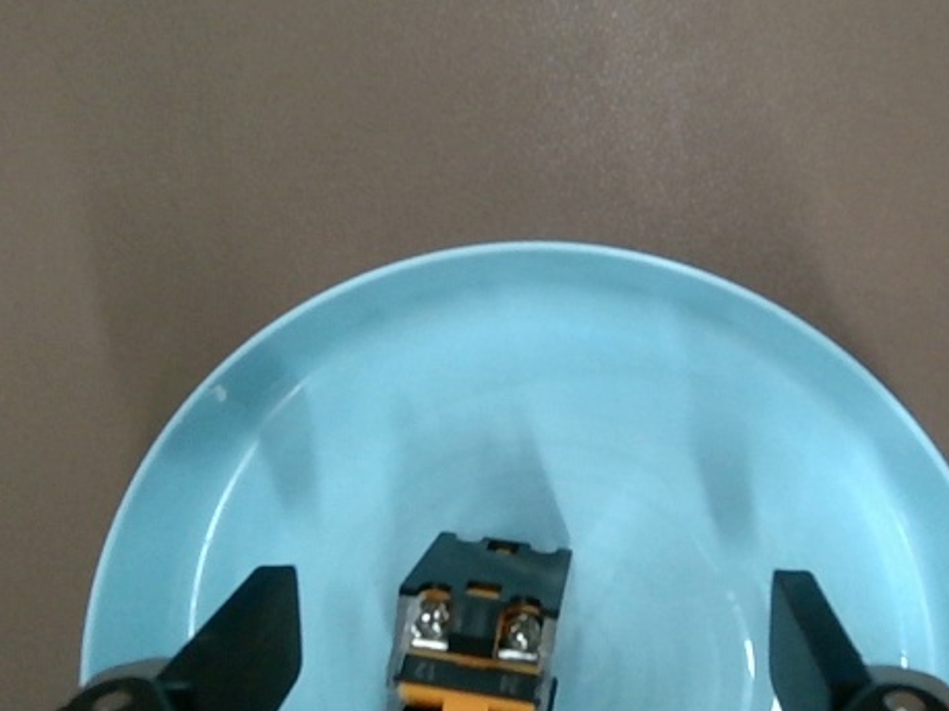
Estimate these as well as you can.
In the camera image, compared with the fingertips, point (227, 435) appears higher.
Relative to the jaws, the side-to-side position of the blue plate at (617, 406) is 1.7 centimetres to the right.
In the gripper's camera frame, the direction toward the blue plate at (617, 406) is up.
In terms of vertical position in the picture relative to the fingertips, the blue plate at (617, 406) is further up.
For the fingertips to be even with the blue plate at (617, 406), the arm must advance 0.8 centimetres.
